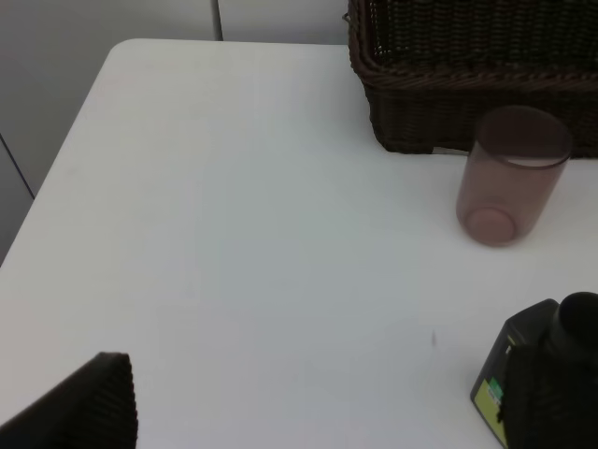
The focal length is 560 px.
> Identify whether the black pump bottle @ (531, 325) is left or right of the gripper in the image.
The black pump bottle @ (531, 325) is positioned to the gripper's right.
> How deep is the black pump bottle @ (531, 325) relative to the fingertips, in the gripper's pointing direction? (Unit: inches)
In the gripper's forward direction, the gap from the tips to the black pump bottle @ (531, 325) measures 6.0 inches.
